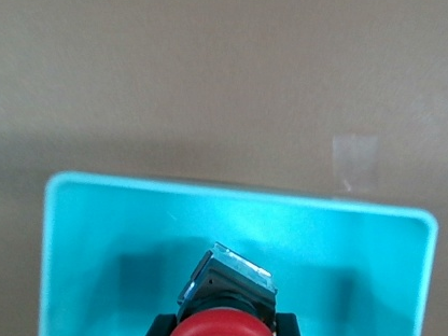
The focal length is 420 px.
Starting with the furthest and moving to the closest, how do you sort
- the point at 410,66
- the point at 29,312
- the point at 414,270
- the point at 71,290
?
the point at 29,312 → the point at 410,66 → the point at 71,290 → the point at 414,270

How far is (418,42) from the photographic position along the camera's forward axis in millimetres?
208

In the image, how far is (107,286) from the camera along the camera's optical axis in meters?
0.212

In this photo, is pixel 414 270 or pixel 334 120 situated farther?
pixel 334 120

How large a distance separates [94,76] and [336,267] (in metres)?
0.160

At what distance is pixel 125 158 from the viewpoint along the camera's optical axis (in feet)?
0.722

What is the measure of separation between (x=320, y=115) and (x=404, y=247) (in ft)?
0.263

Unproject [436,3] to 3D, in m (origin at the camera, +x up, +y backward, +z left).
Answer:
(0.083, -0.206, -0.108)

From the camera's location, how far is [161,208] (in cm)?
22.0

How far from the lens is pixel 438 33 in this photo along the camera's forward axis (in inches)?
8.15

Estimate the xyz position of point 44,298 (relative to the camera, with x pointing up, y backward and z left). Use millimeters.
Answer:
(-48, -155, 65)

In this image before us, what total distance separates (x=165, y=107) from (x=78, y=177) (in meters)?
0.075

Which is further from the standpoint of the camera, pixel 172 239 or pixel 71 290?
pixel 172 239

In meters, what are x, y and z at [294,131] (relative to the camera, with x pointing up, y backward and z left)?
(0.019, -0.214, -0.037)

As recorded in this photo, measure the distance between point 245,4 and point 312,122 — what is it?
0.068m

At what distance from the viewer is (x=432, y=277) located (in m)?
0.217

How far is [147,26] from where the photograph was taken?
8.43 inches

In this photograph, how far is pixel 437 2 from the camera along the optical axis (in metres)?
0.206

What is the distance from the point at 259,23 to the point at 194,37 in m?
0.034

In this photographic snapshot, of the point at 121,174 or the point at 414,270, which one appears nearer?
the point at 414,270

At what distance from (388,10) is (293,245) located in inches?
5.11

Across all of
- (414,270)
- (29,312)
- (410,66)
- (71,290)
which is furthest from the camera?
(29,312)

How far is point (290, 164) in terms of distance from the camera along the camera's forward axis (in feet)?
0.708
